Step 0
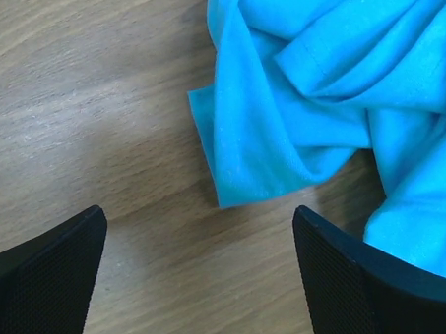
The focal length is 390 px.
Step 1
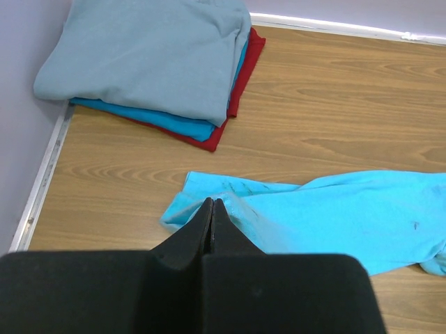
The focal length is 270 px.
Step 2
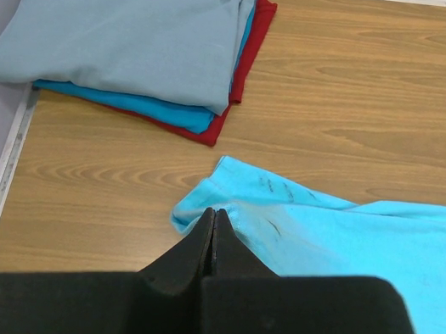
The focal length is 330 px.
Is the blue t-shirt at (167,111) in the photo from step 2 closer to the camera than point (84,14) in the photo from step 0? No
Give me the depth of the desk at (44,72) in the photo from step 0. 6 inches
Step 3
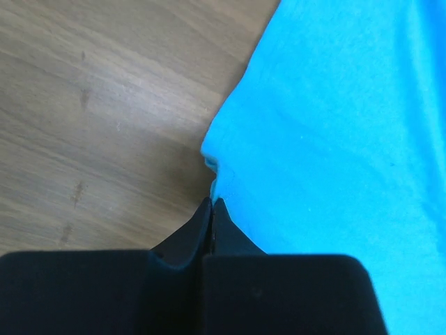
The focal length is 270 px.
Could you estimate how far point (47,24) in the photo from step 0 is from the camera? 6 inches
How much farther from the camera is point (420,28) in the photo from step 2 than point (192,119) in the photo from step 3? 11 inches
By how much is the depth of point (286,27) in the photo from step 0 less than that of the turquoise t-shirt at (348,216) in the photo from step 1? 8 inches
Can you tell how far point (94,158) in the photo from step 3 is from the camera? 7 inches
